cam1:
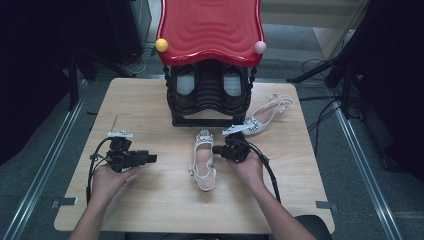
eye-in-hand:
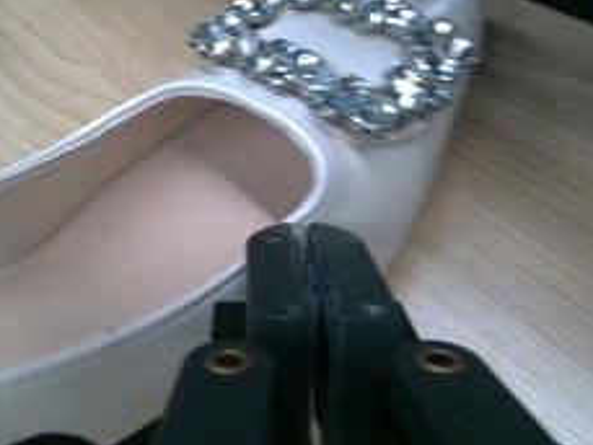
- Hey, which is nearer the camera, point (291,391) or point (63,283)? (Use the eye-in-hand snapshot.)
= point (291,391)
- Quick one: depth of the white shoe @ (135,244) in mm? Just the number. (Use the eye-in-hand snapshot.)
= 148
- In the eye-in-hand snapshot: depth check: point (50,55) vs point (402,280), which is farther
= point (50,55)
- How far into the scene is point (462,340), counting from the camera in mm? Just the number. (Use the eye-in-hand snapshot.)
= 128
